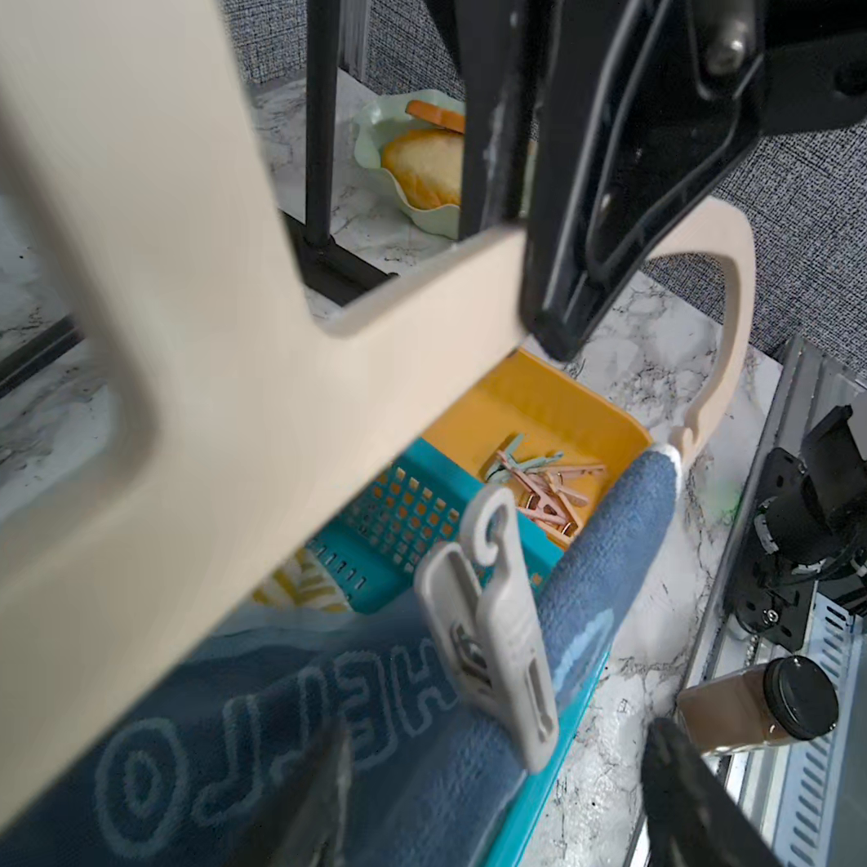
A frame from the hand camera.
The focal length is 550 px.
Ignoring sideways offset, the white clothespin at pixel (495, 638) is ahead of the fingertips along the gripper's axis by 8 millimeters.
